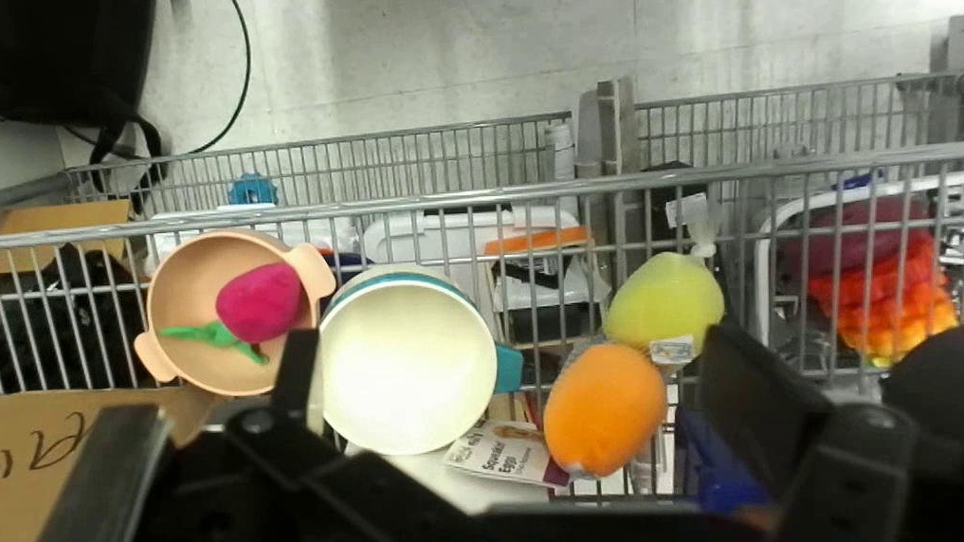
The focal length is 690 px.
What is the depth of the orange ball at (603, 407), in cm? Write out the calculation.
Actual size ~ 8.1 cm
Edge pixels: (553, 458), (650, 361)
Apparent size = sqrt((650 - 553)**2 + (458 - 361)**2) = 137 px
Distance = focal length * actual size / apparent size = 690 * 8.1 / 137 = 40.8 cm
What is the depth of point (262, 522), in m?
0.116
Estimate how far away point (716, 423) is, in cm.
15.6
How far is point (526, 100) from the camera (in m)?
1.138
